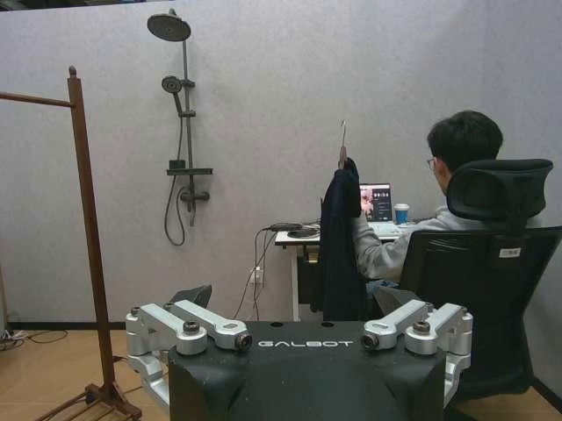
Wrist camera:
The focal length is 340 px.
Compare the depth of the spot at pixel [67, 373] and the spot at pixel [120, 248]. Which is farther?
=> the spot at pixel [120, 248]
Where along the depth axis is the spot at pixel [393, 59], counting from the camera in m?
=> 2.1 meters
From where this photo was taken, how far away is the spot at pixel [44, 197] in m?
=> 2.4 meters
Estimate the distance from the camera to the spot at pixel [102, 22]. I need it in m.
=> 2.2 meters
Camera distance of the spot at pixel [184, 124] in m?
=> 2.3 meters
Estimate depth: the spot at pixel [277, 183]. I need it in m.
=> 2.3 meters
